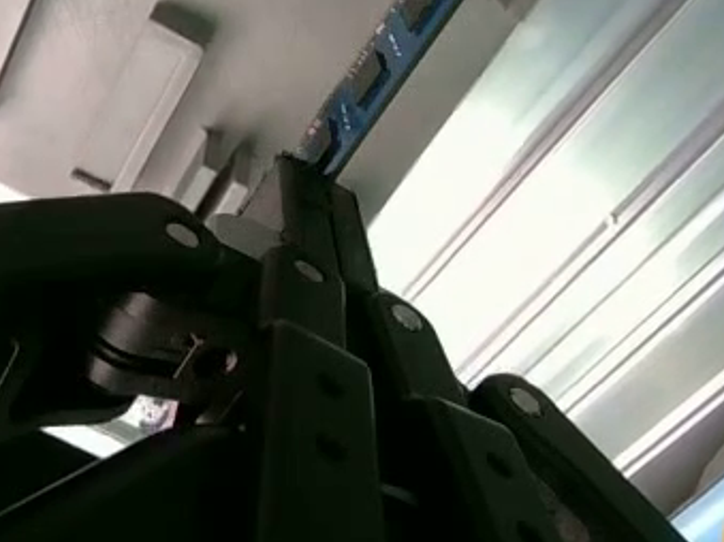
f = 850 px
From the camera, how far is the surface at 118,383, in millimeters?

Looks like 109mm.

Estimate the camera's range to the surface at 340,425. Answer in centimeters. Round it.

It's roughly 9cm from the lens.

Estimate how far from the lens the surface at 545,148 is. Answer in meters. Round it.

Depth: 0.27m.

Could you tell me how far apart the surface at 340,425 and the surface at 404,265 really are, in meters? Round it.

Around 0.20m.

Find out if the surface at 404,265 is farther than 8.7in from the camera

yes

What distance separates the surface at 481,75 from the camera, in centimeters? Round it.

I'd estimate 25cm.

